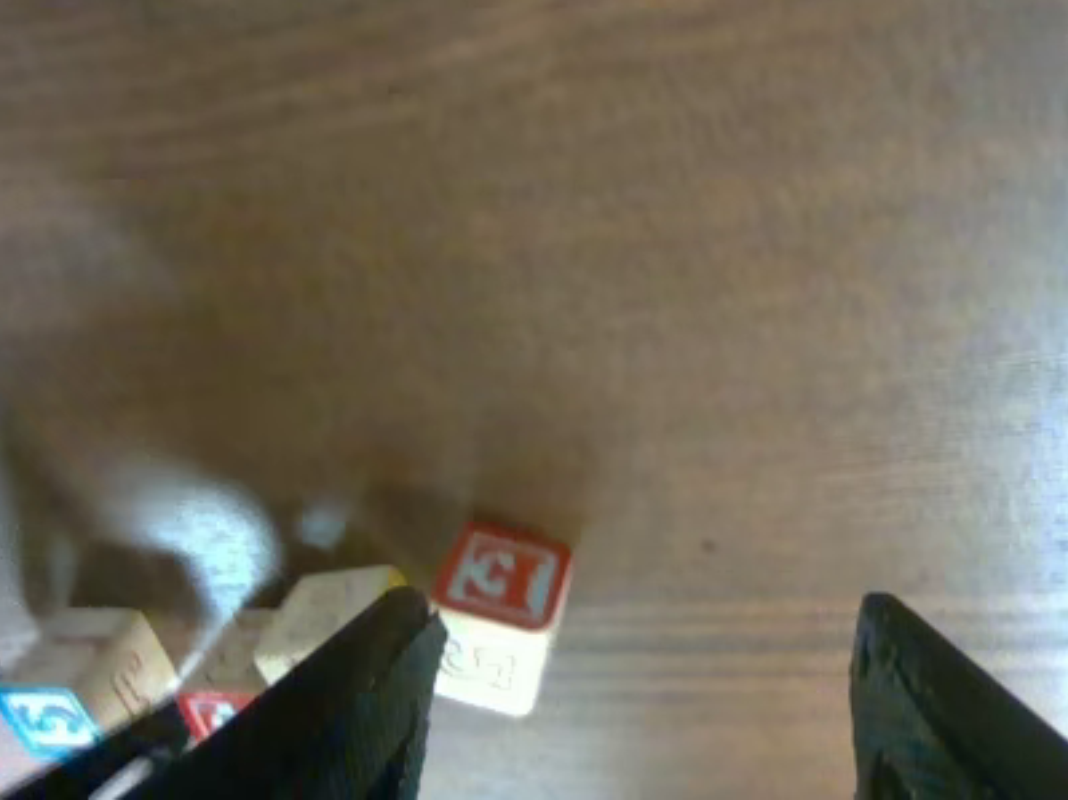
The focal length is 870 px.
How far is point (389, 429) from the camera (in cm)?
21.7
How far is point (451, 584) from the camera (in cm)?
21.3
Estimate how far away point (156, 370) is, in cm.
22.0
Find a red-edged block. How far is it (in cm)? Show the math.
Location: (504, 571)
Edge pixels: (448, 561), (565, 591)
Apparent size = √((565 - 448)² + (591 - 561)²) = 121 px
Real size ≈ 3.0 cm
Depth = focal length · real size / apparent size = 870 · 3.0 / 121 = 21.6 cm
